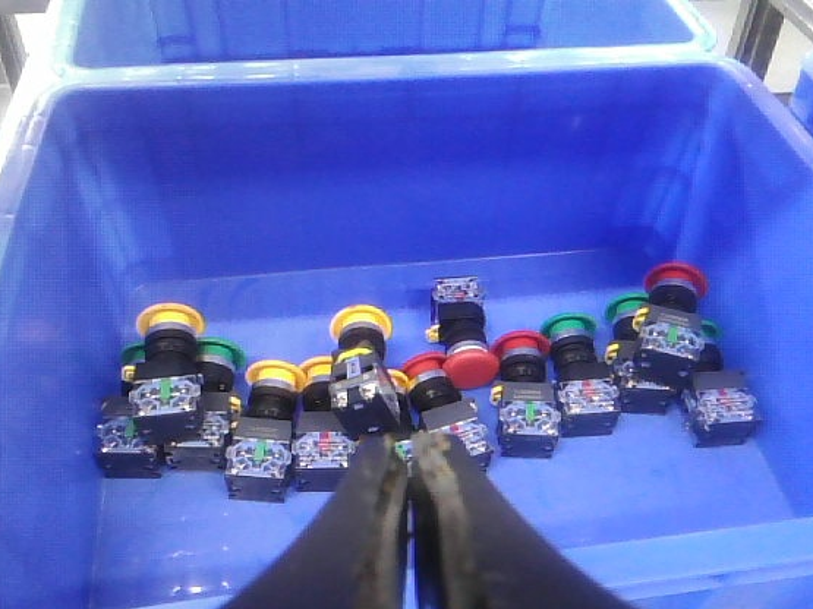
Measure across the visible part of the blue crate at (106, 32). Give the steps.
Real size ≈ 42.2 cm
Edge pixels: (59, 34), (714, 34)
Apparent size = 714 - 59 = 655 px
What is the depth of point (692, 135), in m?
0.487
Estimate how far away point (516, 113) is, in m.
0.462
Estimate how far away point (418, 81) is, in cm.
43.4
